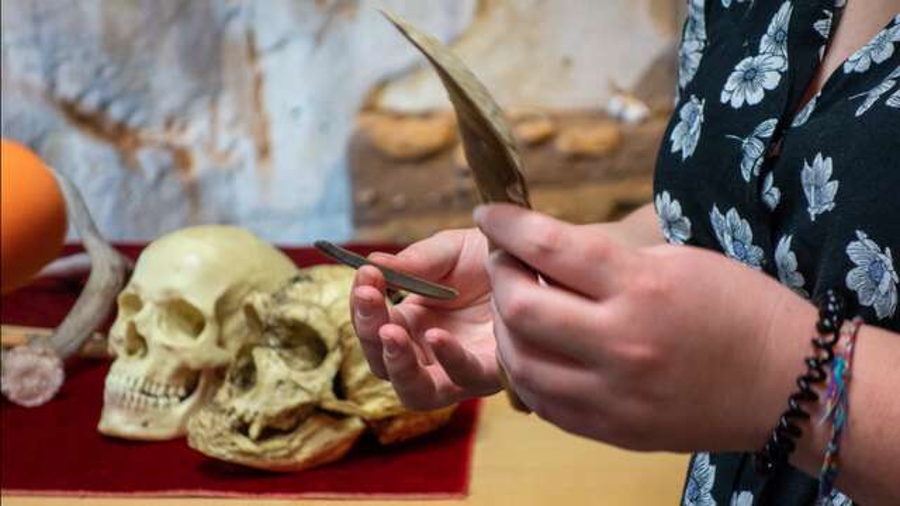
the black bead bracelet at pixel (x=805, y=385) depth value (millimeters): 540
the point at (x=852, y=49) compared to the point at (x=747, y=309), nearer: point at (x=747, y=309)
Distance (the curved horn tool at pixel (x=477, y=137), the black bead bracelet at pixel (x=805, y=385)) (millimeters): 138
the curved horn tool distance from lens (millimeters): 552
